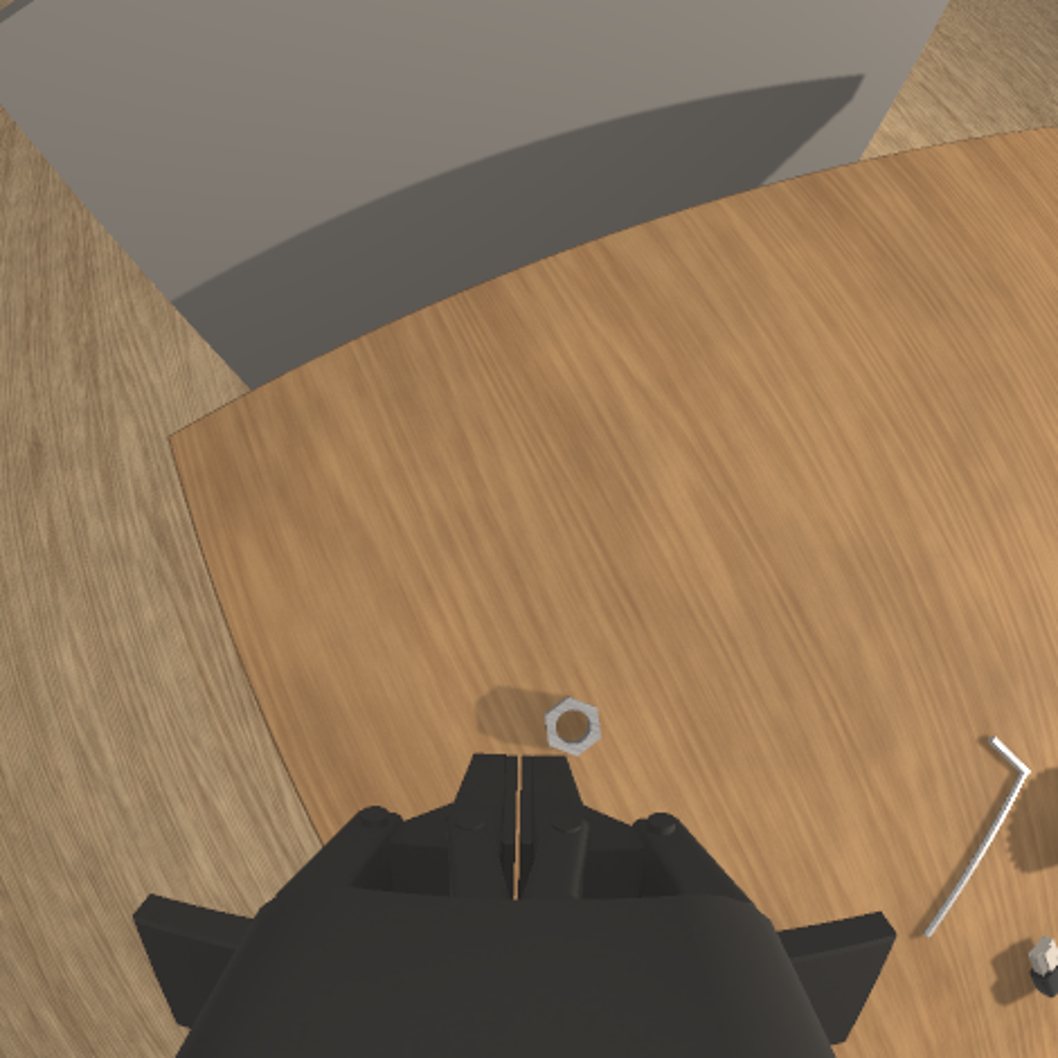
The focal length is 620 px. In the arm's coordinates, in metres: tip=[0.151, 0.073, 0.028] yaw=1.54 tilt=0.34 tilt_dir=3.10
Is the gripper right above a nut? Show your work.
Nut: at (584, 739)
Spot straight below the gripper: (519, 738)
Gap right in the picture ≈ 0.019 m
Gap up in the picture ≈ 0.002 m
Picture right, in the arm's axes = (cos(yaw), sin(yaw)) = (cos(1.54), sin(1.54)) = (0.031, 1.000)
Picture up, in the arm's axes = (-sin(yaw), cos(yaw)) = (-1.000, 0.031)
Move = gap right × picture right + gap up × picture up = 0.019 × (0.031, 1.000) + 0.002 × (-1.000, 0.031) = (-0.001, 0.019) m
New position = tip + move = (0.151, 0.073) + (-0.001, 0.019) = (0.150, 0.092) m
Distance to move = √((-0.001)² + 0.019²) = 0.019 m
Lined up (within 0.02 m)? 0.019 < 0.02, so yes
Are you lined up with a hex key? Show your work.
Hex key: at (989, 836)
Spot straight below the gripper: (519, 738)
Gap right in the picture ≈ 0.185 m
Gap up in the picture ≈ -0.053 m
Picture right, in the arm's axes = (cos(yaw), sin(yaw)) = (cos(1.54), sin(1.54)) = (0.031, 1.000)
Picture up, in the arm's axes = (-sin(yaw), cos(yaw)) = (-1.000, 0.031)
Move = gap right × picture right + gap up × picture up = 0.185 × (0.031, 1.000) + (-0.053) × (-1.000, 0.031) = (0.059, 0.183) m
New position = tip + move = (0.151, 0.073) + (0.059, 0.183) = (0.210, 0.256) m
Distance to move = √(0.059² + 0.183²) = 0.192 m
Lined up (within 0.02 m)? 0.192 ≥ 0.02, so no
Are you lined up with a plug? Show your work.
Plug: at (1043, 962)
Spot straight below the gripper: (519, 738)
Gap right in the picture ≈ 0.228 m
Gap up in the picture ≈ -0.122 m
Picture right, in the arm's axes = (cos(yaw), sin(yaw)) = (cos(1.54), sin(1.54)) = (0.031, 1.000)
Picture up, in the arm's axes = (-sin(yaw), cos(yaw)) = (-1.000, 0.031)
Move = gap right × picture right + gap up × picture up = 0.228 × (0.031, 1.000) + (-0.122) × (-1.000, 0.031) = (0.129, 0.224) m
New position = tip + move = (0.151, 0.073) + (0.129, 0.224) = (0.280, 0.297) m
Distance to move = √(0.129² + 0.224²) = 0.258 m
Lined up (within 0.02 m)? 0.258 ≥ 0.02, so no
